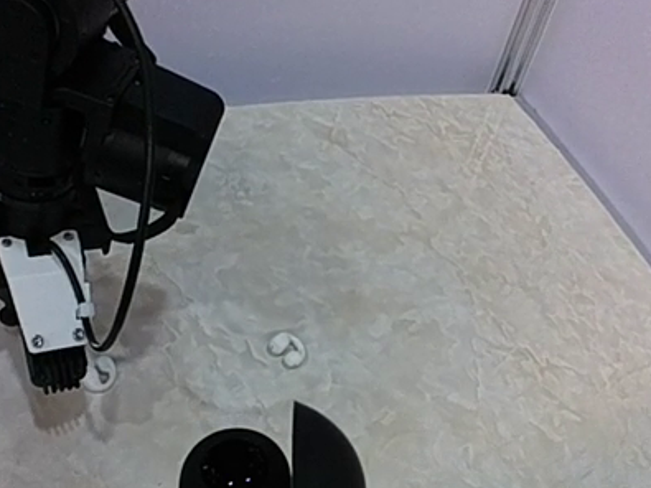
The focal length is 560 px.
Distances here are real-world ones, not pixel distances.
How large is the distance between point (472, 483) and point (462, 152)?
383 millimetres

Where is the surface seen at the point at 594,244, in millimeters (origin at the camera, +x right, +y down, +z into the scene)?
(287, 0, 557)

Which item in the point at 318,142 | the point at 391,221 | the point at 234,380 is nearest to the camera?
the point at 234,380

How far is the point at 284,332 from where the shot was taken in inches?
16.81

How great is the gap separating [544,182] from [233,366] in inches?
16.51

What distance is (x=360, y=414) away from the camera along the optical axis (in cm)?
39.0

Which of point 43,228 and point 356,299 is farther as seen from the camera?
point 356,299

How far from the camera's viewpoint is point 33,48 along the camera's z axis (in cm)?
21.0

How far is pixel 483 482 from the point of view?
36.6 cm

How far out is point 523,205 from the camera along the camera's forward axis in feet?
1.900

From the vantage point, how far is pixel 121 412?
1.183 ft

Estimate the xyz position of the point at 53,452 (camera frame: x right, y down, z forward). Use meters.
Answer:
(-0.183, 0.139, 0.330)

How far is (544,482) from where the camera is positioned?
0.370m

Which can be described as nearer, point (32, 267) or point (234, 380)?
point (32, 267)

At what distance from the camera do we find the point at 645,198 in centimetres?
59.1

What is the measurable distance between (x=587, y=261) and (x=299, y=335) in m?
0.315

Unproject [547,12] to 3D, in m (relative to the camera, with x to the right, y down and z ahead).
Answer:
(0.302, -0.316, 0.682)

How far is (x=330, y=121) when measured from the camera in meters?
0.627

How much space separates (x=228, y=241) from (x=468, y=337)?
0.219 m

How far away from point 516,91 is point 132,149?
2.189 ft

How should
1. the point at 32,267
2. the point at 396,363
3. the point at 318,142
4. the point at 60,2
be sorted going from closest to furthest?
the point at 60,2 < the point at 32,267 < the point at 396,363 < the point at 318,142

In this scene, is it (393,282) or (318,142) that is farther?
(318,142)

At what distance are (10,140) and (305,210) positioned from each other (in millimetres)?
300
